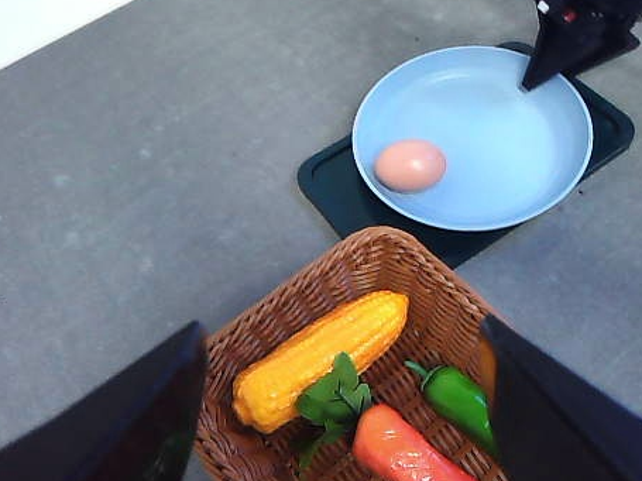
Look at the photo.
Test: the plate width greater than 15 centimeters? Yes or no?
Yes

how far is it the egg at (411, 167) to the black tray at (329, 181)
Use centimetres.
Around 8.3 centimeters

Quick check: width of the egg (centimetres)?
Around 6.3 centimeters

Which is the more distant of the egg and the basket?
The egg

